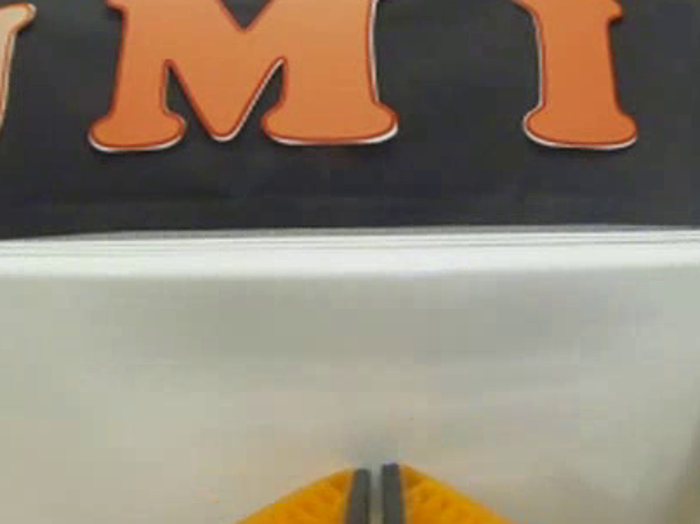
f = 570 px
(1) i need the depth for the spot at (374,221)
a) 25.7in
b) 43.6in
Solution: a
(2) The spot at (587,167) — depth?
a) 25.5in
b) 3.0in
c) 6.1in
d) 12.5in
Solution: a
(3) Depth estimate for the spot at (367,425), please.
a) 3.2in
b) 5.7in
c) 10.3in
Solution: b
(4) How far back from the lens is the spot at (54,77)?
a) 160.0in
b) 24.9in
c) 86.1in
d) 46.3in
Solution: b
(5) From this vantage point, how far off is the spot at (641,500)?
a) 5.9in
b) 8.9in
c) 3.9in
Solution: a
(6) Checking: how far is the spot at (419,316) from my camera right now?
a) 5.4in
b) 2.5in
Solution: a
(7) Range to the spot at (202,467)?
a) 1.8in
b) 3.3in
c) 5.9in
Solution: c
